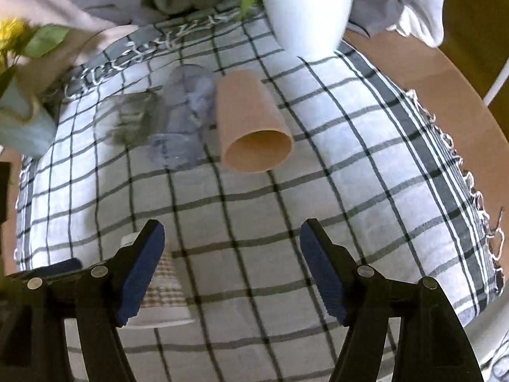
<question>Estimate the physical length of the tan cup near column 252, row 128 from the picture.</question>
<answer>117 mm</answer>
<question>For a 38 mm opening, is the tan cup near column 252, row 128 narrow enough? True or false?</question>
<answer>False</answer>
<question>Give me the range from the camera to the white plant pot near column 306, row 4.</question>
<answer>231 mm</answer>
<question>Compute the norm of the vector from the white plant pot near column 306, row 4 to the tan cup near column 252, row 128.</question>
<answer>171 mm</answer>
